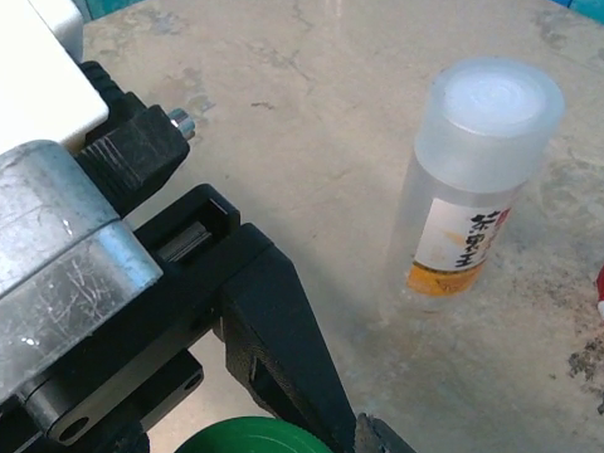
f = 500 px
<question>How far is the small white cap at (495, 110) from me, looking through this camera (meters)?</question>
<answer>0.213</answer>
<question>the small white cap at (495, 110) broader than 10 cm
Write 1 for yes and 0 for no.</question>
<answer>0</answer>
